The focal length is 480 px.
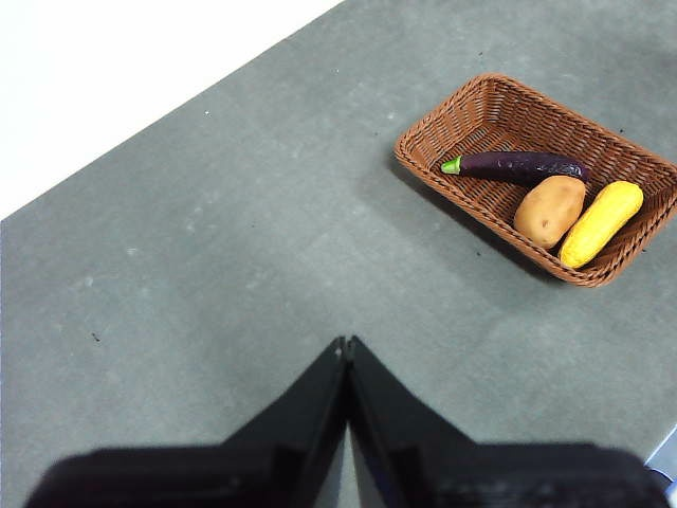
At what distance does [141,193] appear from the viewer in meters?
0.712

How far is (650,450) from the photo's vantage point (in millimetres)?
452

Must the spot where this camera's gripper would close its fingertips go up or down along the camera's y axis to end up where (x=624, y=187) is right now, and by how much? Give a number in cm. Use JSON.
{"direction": "up", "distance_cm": 10.1}

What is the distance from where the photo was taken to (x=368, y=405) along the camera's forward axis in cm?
9.1

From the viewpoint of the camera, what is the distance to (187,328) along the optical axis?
586 mm

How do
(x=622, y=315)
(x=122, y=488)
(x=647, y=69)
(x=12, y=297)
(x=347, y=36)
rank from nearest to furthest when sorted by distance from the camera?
(x=122, y=488) → (x=622, y=315) → (x=12, y=297) → (x=647, y=69) → (x=347, y=36)

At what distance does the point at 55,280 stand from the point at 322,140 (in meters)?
0.417

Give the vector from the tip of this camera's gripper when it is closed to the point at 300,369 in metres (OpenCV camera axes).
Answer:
(-0.051, 0.102, 0.406)

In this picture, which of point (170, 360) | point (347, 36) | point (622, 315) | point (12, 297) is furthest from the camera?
point (347, 36)

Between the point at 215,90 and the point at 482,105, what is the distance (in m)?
0.440

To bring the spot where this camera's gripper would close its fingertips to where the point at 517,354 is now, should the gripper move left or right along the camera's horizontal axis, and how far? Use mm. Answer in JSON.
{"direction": "right", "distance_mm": 183}

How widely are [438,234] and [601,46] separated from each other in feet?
1.399

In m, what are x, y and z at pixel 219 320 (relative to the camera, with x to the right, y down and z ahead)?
(-0.155, 0.080, 0.585)

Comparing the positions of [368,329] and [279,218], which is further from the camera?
[279,218]

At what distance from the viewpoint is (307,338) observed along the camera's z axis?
558mm

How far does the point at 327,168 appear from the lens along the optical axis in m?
0.689

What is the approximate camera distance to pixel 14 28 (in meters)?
0.581

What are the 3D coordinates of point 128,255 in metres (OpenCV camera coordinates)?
(-0.296, 0.001, 0.656)

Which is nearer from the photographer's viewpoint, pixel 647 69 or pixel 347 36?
pixel 647 69

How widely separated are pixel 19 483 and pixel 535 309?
1.945 ft

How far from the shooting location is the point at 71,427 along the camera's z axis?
541 mm

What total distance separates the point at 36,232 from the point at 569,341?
723 mm

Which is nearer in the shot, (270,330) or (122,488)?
(122,488)

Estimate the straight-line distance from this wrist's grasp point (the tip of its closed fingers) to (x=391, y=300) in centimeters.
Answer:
43.9

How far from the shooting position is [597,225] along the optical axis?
20.06 inches

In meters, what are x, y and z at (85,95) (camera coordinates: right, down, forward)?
(-0.374, -0.228, 0.691)

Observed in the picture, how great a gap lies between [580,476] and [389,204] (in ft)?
1.944
